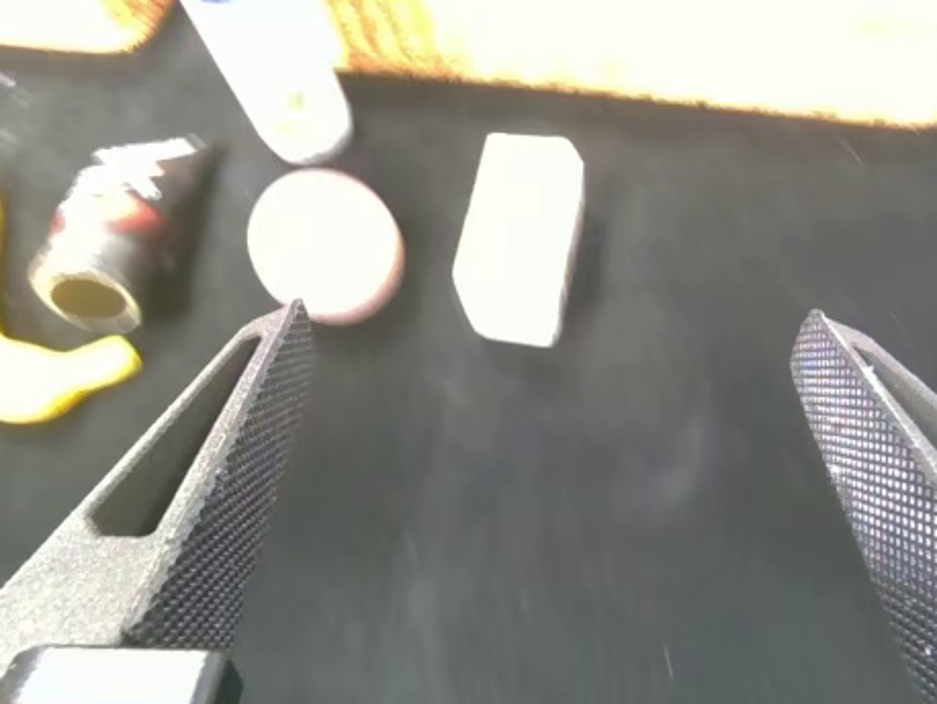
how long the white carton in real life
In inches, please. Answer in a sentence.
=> The object referred to as the white carton is roughly 3.8 in long.
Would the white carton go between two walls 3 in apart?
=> yep
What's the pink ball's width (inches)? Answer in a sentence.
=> From the image, the width of the pink ball is estimated at 3.0 in.
